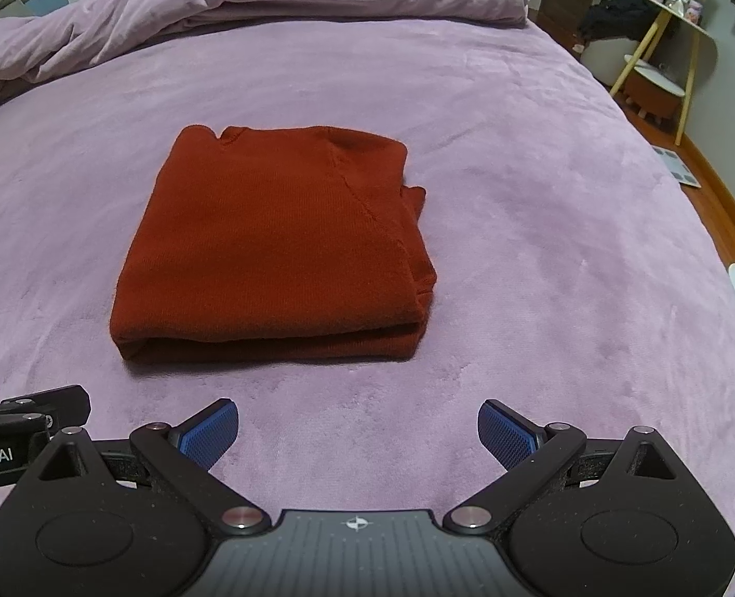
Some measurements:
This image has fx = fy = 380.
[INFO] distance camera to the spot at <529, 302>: 286 mm
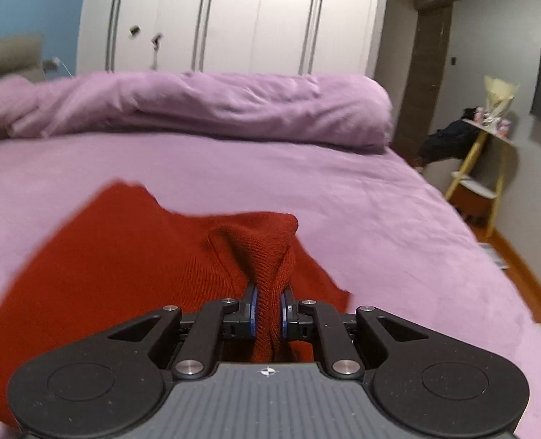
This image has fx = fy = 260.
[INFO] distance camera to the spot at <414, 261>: 281 mm
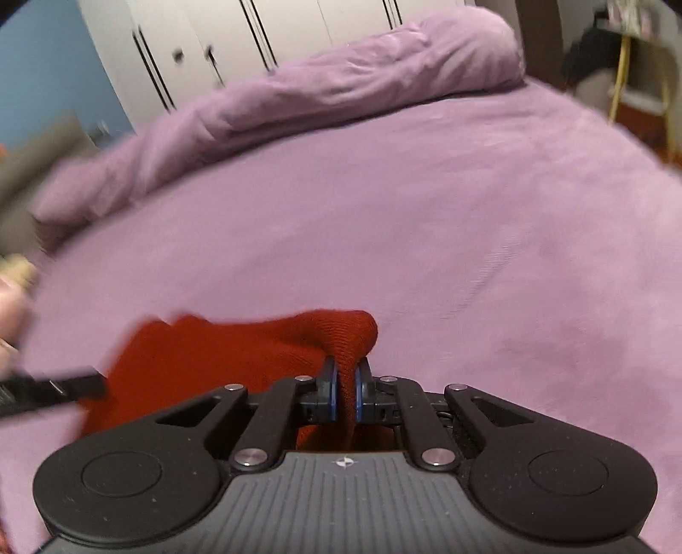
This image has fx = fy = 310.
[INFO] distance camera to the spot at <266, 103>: 581 mm
